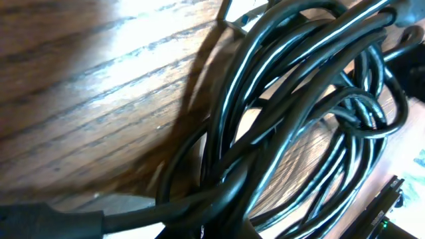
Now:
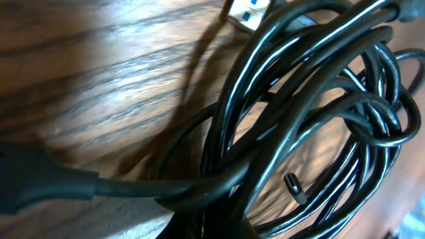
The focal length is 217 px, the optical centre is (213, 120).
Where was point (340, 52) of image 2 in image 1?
on the gripper
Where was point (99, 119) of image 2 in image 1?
moved
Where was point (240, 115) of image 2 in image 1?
moved
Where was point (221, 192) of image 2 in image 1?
on the gripper
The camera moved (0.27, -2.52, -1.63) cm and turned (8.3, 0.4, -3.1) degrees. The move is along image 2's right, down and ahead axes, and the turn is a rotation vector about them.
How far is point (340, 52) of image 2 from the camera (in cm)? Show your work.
Same point in image 1: it moves with the camera, so can't triangulate
Depth ≈ 6.3 cm
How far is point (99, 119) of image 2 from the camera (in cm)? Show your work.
Same point in image 1: it moved, so can't triangulate
Depth ≈ 6.4 cm
